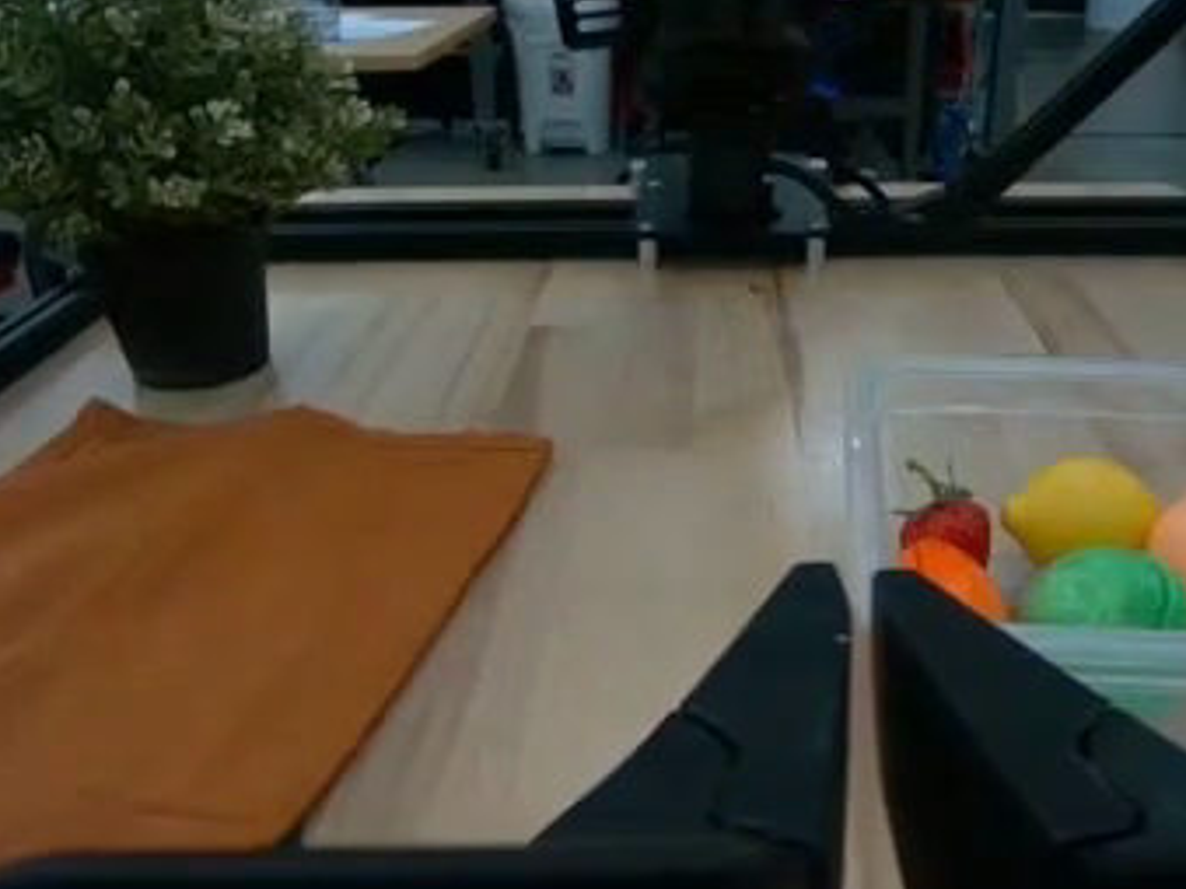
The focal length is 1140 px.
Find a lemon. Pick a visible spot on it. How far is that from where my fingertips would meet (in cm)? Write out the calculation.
Where the fingertips would meet: pixel (861, 633), depth ≈ 11.0 cm
Lemon: pixel (1086, 505), depth ≈ 37.8 cm
Forward = object depth − fingertip depth = 37.8 − 11.0 = 26.8 cm
Right of the fingertips ≈ 10.0 cm
Down from the fingertips ≈ 0.5 cm
Distance = √(forward² + right² + down²) = √(26.8² + 10.0² + 0.5²) = 28.6 cm
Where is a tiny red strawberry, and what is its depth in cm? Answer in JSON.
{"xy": [953, 516], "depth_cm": 37.2}
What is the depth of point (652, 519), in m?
0.45
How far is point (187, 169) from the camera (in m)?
0.47
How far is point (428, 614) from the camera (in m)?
0.39
